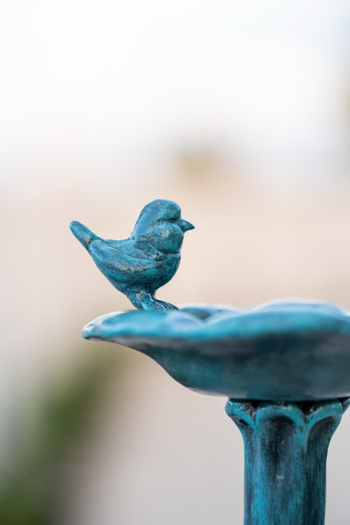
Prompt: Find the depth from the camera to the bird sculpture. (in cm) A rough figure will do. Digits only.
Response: 73

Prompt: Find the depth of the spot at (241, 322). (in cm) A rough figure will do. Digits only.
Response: 60

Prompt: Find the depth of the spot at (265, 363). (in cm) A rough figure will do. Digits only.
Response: 62

